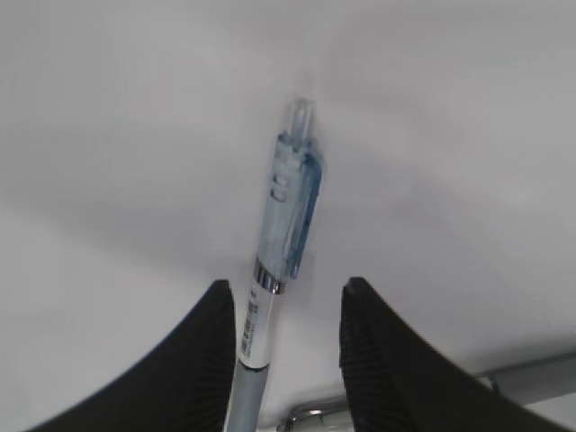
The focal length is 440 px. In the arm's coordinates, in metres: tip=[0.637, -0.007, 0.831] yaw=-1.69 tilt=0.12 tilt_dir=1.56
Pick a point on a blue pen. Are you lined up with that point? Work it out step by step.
Blue pen: pixel (297, 170)
Spot straight below the gripper: (293, 241)
Offset right in the picture ≈ 0.001 m
Offset up in the picture ≈ 0.024 m
Picture right, in the arm's axes = (cos(yaw), sin(yaw)) = (cos(-1.69), sin(-1.69)) = (-0.119, -0.993)
Picture up, in the arm's axes = (-sin(yaw), cos(yaw)) = (0.993, -0.119)
Move = offset right × picture right + offset up × picture up = 0.001 × (-0.119, -0.993) + 0.024 × (0.993, -0.119) = (0.024, -0.004) m
Target = tip + move = (0.637, -0.007) + (0.024, -0.004) = (0.661, -0.011) m
Distance to move = √(0.024² + (-0.004)²) = 0.024 m
Lined up (within 0.02 m)? 0.024 ≥ 0.02, so no
